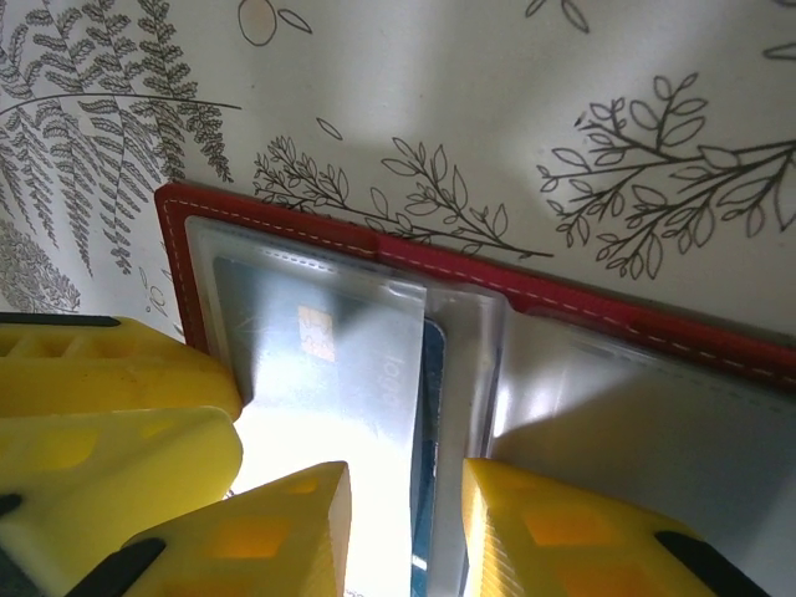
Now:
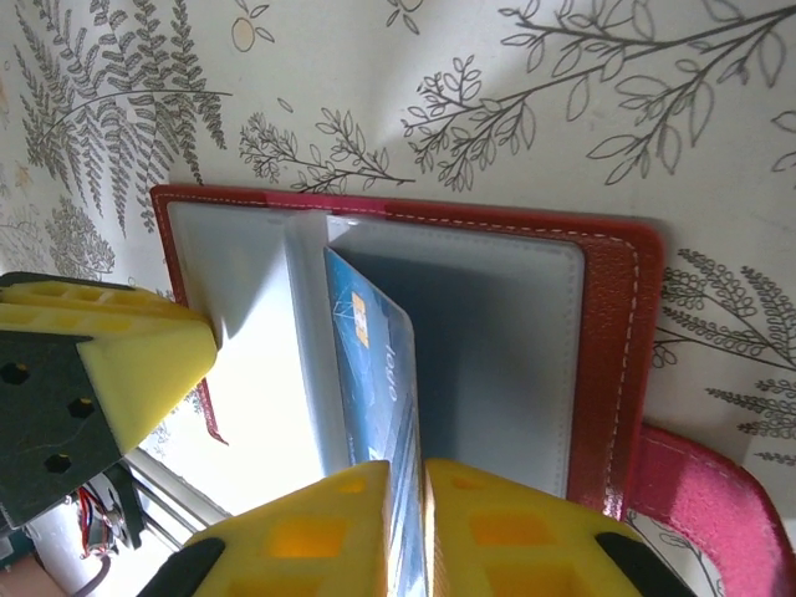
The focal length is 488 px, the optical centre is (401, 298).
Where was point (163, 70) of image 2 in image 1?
[129, 66]
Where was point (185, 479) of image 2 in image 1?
hidden
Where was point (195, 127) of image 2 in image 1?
[184, 149]
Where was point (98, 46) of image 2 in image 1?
[26, 27]
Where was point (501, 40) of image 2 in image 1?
[765, 50]
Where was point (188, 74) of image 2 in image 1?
[168, 74]
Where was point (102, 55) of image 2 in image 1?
[33, 40]
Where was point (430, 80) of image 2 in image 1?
[603, 109]
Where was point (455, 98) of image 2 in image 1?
[648, 142]
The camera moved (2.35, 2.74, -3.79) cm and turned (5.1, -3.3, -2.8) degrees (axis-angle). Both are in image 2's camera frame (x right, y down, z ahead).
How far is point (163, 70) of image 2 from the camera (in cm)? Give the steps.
In image 1: (129, 66)
Lens distortion: small
Without the rotation = (129, 66) rotated by (-5.1, 3.3, 2.8) degrees = (184, 112)
Shift in y = 112 − 70 = 42 px
Pixels from centre = 112 − 298 = -186 px
Depth = (focal length × move down − pixels from centre × move ahead) ÷ shift = (488 × 2.74 − (-186) × (-3.79)) ÷ 42 = (1337.12 − 704.94) ÷ 42 = 632.18 ÷ 42 = 15.1 cm
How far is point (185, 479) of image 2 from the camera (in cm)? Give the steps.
In image 1: hidden, so can't triangulate
Depth by eye ≈ 25.5 cm
